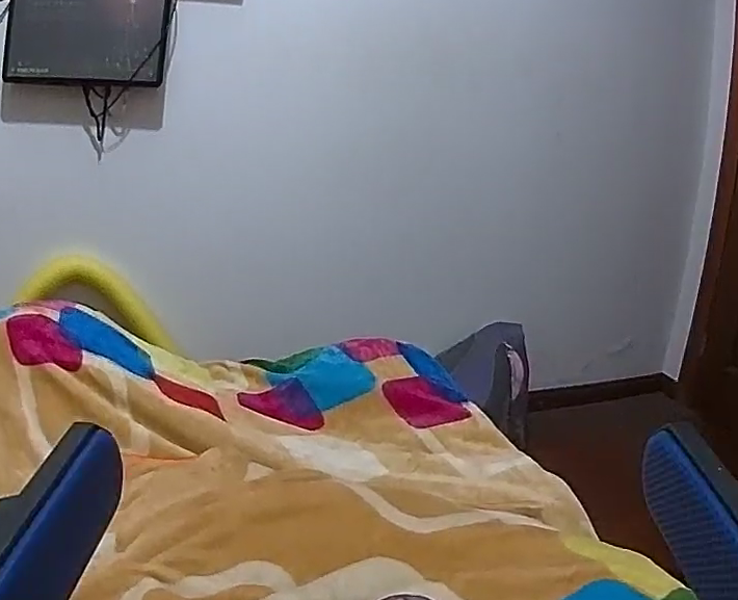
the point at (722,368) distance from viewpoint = 80.7 in
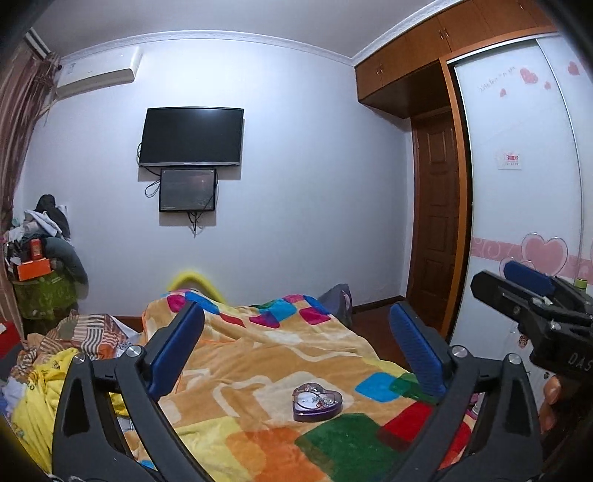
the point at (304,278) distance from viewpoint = 72.1 in
